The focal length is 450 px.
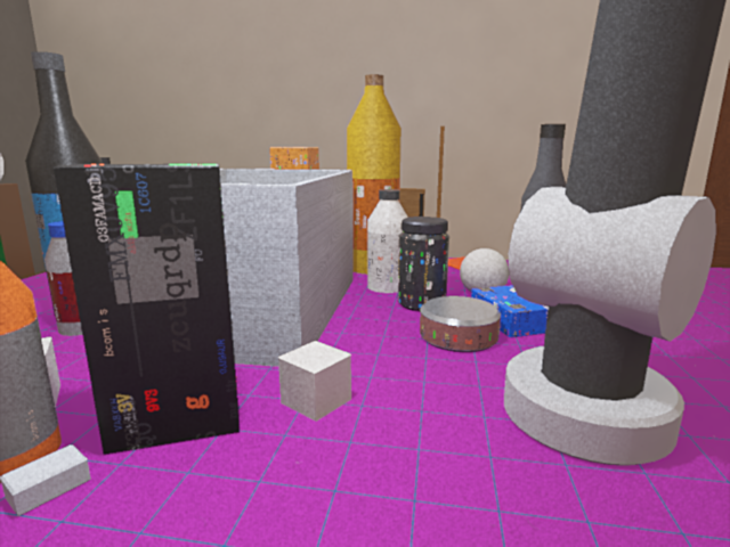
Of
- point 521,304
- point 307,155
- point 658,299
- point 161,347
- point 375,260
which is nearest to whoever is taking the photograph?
point 658,299

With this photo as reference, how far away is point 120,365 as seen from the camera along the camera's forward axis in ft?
0.963

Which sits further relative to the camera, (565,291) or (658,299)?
(565,291)

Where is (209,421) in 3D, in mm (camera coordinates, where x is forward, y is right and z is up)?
(321, -110, -104)

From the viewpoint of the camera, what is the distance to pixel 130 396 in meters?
0.300

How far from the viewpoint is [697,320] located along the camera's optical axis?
551 millimetres

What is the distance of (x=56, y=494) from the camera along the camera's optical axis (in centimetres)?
26.8

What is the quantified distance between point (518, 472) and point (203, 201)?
10.37 inches

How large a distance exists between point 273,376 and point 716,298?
0.621 m

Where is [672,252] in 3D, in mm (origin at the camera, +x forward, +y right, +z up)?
(254, 172, 12)

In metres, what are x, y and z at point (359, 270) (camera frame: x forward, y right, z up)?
(0.755, -0.009, 0.005)

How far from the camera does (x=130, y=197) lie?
271 mm

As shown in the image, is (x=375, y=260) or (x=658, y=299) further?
(x=375, y=260)

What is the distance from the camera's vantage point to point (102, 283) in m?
0.278

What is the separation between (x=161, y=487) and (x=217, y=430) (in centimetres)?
5.4

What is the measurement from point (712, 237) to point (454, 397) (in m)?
0.215

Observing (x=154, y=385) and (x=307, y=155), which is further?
(x=307, y=155)

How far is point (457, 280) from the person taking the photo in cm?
71.6

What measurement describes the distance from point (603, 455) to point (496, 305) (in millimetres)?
239

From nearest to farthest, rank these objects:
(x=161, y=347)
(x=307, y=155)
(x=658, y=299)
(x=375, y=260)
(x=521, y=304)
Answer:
(x=658, y=299), (x=161, y=347), (x=521, y=304), (x=375, y=260), (x=307, y=155)

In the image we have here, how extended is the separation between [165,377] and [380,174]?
0.489 m

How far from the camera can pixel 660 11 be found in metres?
0.260

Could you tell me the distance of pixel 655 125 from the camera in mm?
269
